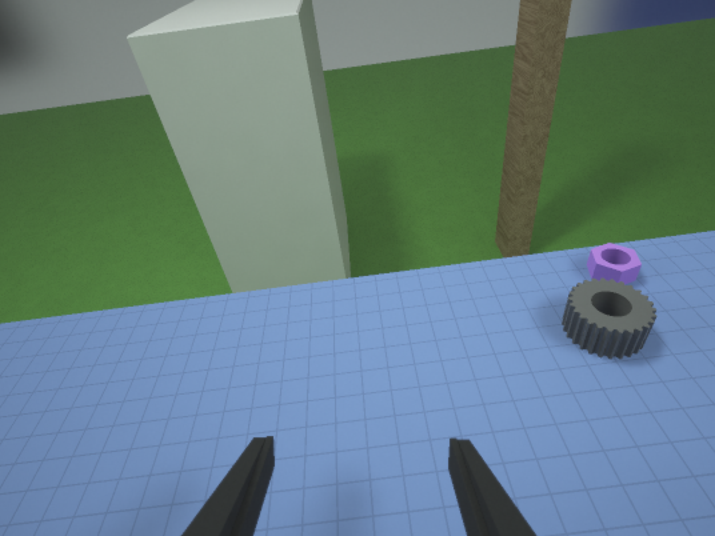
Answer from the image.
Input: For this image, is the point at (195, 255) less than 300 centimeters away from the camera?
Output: Yes.
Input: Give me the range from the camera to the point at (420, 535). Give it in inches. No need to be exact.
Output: ~5 inches.
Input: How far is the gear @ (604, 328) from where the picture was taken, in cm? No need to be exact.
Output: ~16 centimeters.
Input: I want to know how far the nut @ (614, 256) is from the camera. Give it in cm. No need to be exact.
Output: ~20 centimeters.
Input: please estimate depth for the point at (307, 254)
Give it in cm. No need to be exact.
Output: ~124 centimeters.
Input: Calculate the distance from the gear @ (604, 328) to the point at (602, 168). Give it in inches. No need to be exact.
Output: ~89 inches.
